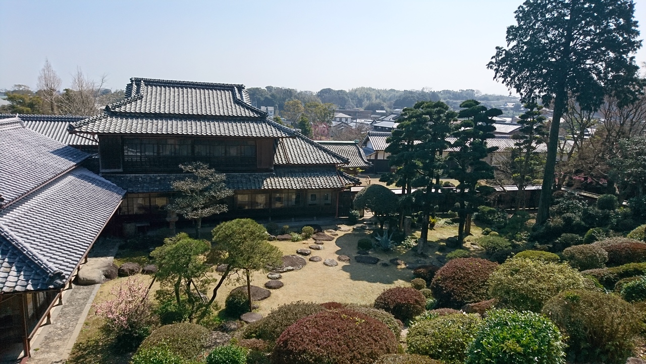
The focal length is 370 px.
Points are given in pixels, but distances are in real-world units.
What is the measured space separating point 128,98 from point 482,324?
23587 mm

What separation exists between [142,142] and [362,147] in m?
31.8

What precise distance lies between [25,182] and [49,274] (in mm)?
6514

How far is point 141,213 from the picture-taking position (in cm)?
2166

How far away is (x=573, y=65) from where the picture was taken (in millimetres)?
19641

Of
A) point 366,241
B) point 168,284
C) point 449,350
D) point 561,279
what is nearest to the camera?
point 449,350

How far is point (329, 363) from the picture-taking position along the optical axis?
24.1 ft

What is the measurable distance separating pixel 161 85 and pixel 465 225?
23.3 m

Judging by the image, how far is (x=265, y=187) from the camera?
23.1 meters

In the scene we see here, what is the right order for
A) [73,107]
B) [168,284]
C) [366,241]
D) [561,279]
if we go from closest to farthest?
1. [561,279]
2. [168,284]
3. [366,241]
4. [73,107]

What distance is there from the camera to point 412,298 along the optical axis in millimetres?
13250

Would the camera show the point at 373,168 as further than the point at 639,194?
Yes

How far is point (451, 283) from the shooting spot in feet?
43.5

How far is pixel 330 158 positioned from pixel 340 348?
19.4 meters

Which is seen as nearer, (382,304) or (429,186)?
(382,304)

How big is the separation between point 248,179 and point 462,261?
14.2 metres

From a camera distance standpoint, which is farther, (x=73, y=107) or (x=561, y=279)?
(x=73, y=107)

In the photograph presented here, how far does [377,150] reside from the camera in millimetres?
44438

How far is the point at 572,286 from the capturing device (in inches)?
385

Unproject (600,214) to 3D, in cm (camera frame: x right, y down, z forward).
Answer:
(1508, 177, 1991)

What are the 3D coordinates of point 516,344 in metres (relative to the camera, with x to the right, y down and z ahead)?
(3.31, 2.77, 6.27)

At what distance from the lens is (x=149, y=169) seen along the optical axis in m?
22.1

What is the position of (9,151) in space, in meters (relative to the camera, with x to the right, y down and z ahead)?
(-13.13, -1.26, 15.38)
